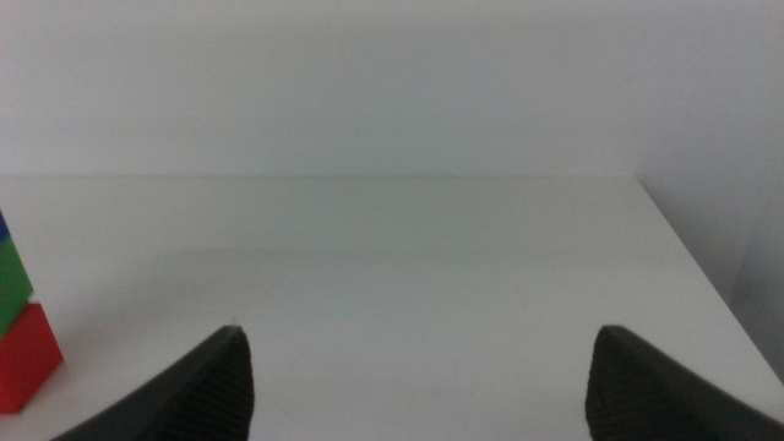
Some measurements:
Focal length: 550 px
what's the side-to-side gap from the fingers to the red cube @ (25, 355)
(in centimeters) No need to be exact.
24 left
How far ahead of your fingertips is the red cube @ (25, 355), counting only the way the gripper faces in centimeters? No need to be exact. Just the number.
20
